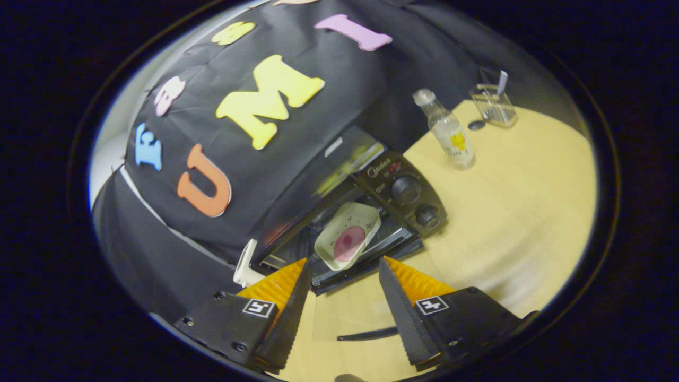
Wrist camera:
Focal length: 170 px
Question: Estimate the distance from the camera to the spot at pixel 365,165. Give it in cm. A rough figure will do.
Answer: 17

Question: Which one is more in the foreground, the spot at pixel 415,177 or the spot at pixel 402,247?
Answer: spot at pixel 415,177

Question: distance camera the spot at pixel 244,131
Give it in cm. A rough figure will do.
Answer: 49

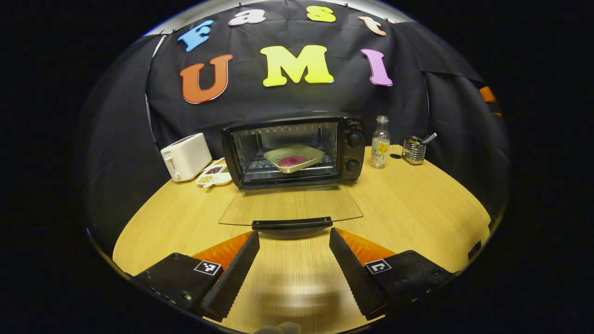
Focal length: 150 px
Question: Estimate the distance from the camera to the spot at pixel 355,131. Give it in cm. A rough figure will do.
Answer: 28

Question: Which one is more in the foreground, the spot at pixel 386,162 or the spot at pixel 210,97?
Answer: spot at pixel 386,162

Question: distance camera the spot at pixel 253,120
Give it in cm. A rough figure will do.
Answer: 34

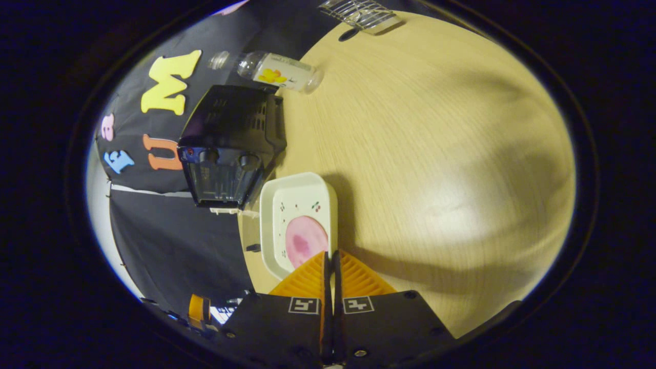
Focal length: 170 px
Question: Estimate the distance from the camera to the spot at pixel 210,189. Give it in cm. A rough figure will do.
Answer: 33

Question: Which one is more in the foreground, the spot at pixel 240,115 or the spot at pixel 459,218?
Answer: spot at pixel 459,218

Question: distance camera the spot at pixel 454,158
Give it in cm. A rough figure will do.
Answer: 8

